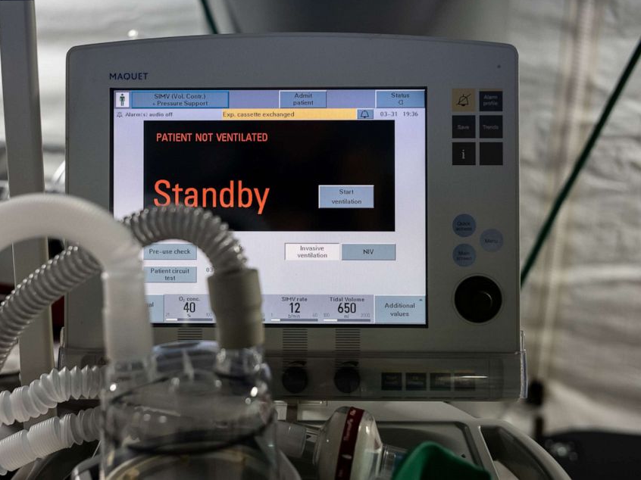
<question>Camera-wise, the gray plastic casing or the gray ribbed hose at x=78, y=274, which is closer?</question>
<answer>gray ribbed hose</answer>
<question>How far is the ventilator front panel from me, looking through this camera, in centimeters? Leave out the unit.</question>
<answer>80</answer>
<question>Find the distance between the gray plastic casing at x=441, y=196 and the ventilator front panel at x=318, y=201. Answer in centimeters. Leave out the unit.</question>
<answer>10</answer>
